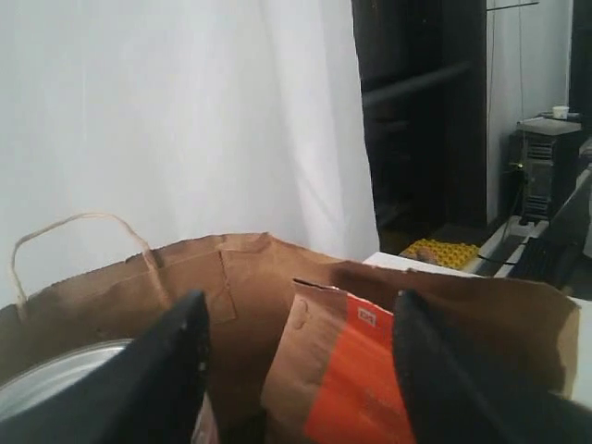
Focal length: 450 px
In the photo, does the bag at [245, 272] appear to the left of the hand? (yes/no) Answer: yes
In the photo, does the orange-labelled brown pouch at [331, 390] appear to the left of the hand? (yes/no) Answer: no
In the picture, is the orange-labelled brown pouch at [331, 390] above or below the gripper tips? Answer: below
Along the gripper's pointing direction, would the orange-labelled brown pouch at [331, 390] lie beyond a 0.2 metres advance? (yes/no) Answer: no
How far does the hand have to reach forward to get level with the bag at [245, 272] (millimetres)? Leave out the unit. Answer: 140
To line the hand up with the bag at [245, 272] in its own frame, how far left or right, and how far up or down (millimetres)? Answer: left 32 and down 64
